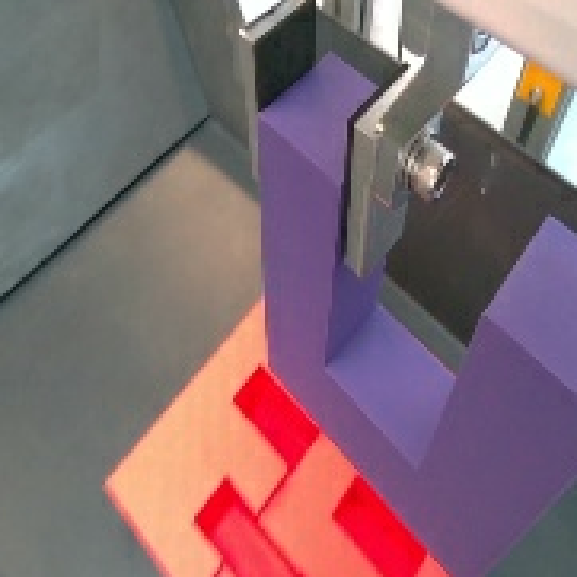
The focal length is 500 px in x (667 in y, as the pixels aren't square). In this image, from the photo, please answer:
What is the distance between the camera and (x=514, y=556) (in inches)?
15.13

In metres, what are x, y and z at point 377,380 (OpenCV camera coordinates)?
(0.032, 0.025, 0.179)

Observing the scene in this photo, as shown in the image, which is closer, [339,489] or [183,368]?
[339,489]

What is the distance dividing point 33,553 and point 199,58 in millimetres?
417

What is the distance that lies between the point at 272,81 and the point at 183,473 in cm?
27.7

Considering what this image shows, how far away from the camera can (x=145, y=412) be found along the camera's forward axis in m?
0.44

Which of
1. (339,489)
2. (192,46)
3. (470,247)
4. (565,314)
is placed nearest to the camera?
(565,314)

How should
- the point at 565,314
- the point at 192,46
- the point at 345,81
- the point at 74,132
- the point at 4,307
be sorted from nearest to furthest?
the point at 565,314 → the point at 345,81 → the point at 4,307 → the point at 74,132 → the point at 192,46

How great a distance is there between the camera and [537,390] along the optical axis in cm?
10.7

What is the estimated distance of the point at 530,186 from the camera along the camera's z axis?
0.37 metres

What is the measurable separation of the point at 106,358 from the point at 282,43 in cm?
38.3

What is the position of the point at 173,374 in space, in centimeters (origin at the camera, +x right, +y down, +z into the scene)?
(-10.5, 5.9, 45.7)

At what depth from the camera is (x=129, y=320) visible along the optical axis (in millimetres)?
484

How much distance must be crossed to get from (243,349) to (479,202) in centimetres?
21.5

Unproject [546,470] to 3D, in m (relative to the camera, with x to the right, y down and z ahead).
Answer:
(0.061, 0.032, 0.116)

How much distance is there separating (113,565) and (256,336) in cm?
17.6

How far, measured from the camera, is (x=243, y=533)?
387mm

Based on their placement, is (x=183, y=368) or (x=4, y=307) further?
(x=4, y=307)

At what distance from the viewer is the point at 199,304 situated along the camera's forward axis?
49.1cm

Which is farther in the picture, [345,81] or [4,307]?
[4,307]

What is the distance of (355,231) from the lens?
0.439 feet

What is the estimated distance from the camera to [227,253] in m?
0.52

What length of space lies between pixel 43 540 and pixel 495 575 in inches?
14.11
